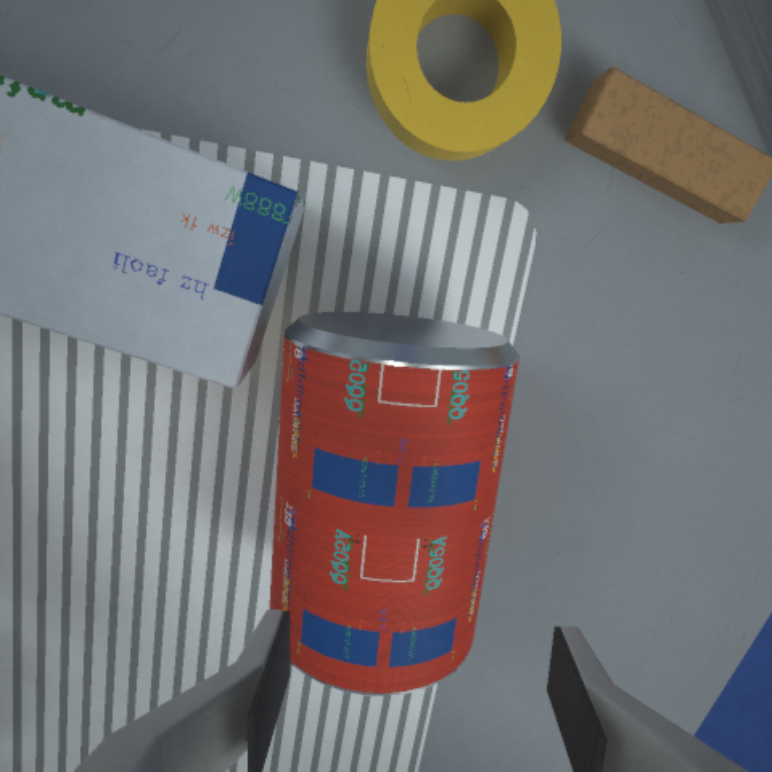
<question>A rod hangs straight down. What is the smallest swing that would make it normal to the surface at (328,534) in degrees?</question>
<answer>32°</answer>
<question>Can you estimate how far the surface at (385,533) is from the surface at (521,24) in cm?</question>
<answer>16.2 cm</answer>
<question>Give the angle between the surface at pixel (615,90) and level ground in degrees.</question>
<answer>1°</answer>
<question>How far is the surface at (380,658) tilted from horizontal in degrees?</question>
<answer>3°</answer>
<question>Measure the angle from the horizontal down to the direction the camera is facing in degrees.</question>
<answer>75°</answer>
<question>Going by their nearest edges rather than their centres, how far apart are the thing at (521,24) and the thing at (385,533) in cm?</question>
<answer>5.7 cm</answer>
